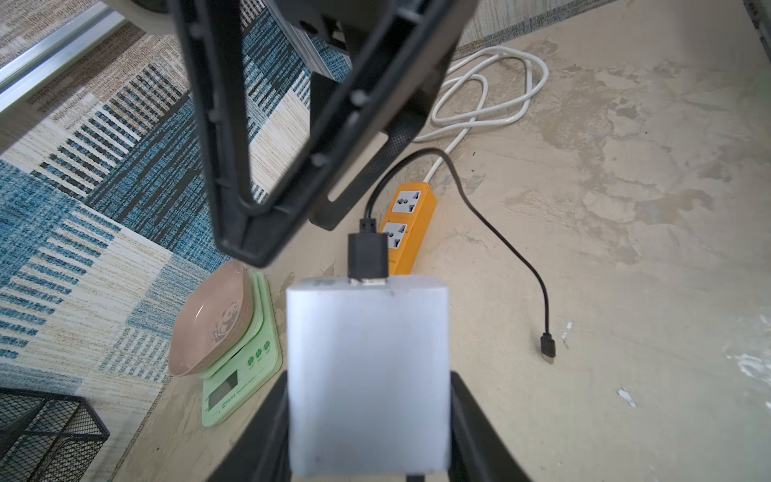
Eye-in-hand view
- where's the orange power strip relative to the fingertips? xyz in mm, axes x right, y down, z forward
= (47, -60, 240)
